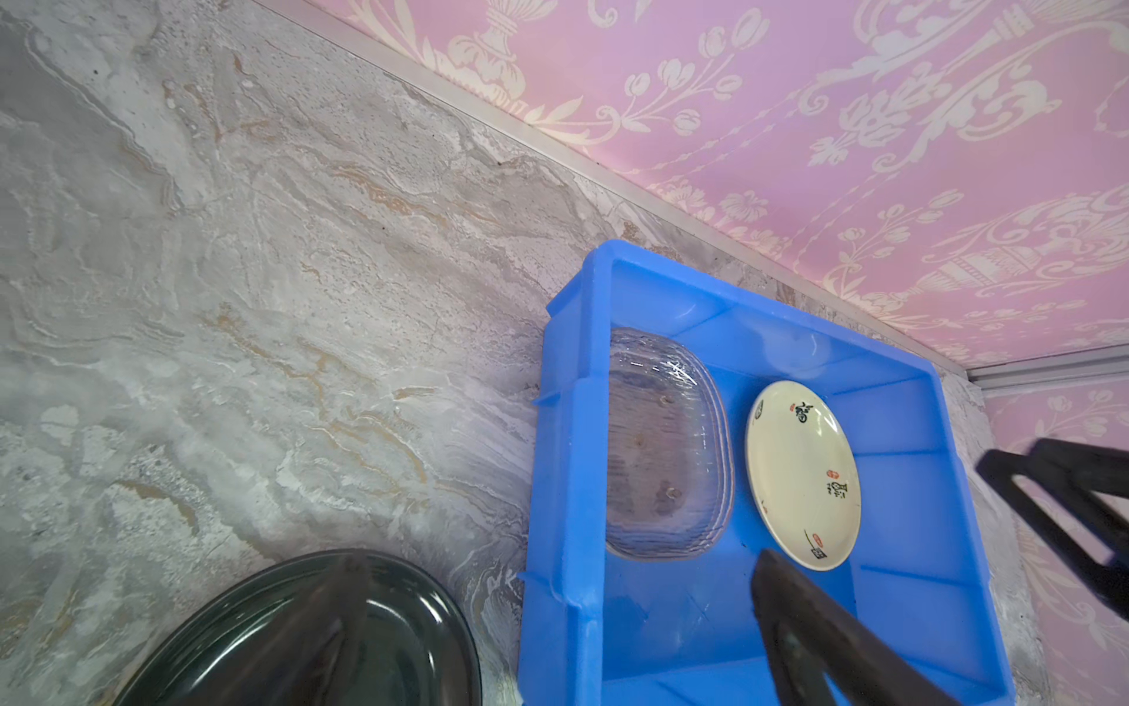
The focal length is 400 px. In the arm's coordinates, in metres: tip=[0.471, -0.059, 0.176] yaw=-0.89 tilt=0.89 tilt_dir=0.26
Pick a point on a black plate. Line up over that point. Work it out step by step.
Black plate: at (417, 663)
Where the gripper would land: (428, 525)
Error right in the picture ≈ -0.002 m
Error up in the picture ≈ -0.059 m
Picture right, in the arm's axes = (cos(yaw), sin(yaw)) = (cos(-0.89), sin(-0.89)) = (0.629, -0.777)
Picture up, in the arm's axes = (-sin(yaw), cos(yaw)) = (0.777, 0.629)
Move = error right · picture right + error up · picture up = -0.002 · (0.629, -0.777) + (-0.059) · (0.777, 0.629) = (-0.047, -0.036) m
Goal = tip + move = (0.471, -0.059) + (-0.047, -0.036) = (0.424, -0.095) m
Length of the move = √((-0.047)² + (-0.036)²) = 0.059 m
Lined up before the move (within 0.02 m)? 0.059 ≥ 0.02, so no
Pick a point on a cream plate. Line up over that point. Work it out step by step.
Cream plate: at (797, 449)
Where the gripper would land: (428, 525)
Error right in the picture ≈ 0.335 m
Error up in the picture ≈ 0.052 m
Picture right, in the arm's axes = (cos(yaw), sin(yaw)) = (cos(-0.89), sin(-0.89)) = (0.629, -0.777)
Picture up, in the arm's axes = (-sin(yaw), cos(yaw)) = (0.777, 0.629)
Move = error right · picture right + error up · picture up = 0.335 · (0.629, -0.777) + 0.052 · (0.777, 0.629) = (0.251, -0.228) m
Goal = tip + move = (0.471, -0.059) + (0.251, -0.228) = (0.722, -0.287) m
Length of the move = √(0.251² + (-0.228)²) = 0.339 m
Lined up before the move (within 0.02 m)? 0.339 ≥ 0.02, so no
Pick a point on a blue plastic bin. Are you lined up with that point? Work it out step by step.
Blue plastic bin: at (633, 630)
Where the gripper would land: (428, 525)
Error right in the picture ≈ 0.138 m
Error up in the picture ≈ -0.065 m
Picture right, in the arm's axes = (cos(yaw), sin(yaw)) = (cos(-0.89), sin(-0.89)) = (0.629, -0.777)
Picture up, in the arm's axes = (-sin(yaw), cos(yaw)) = (0.777, 0.629)
Move = error right · picture right + error up · picture up = 0.138 · (0.629, -0.777) + (-0.065) · (0.777, 0.629) = (0.036, -0.148) m
Goal = tip + move = (0.471, -0.059) + (0.036, -0.148) = (0.507, -0.207) m
Length of the move = √(0.036² + (-0.148)²) = 0.152 m
Lined up (within 0.02 m)? 0.152 ≥ 0.02, so no
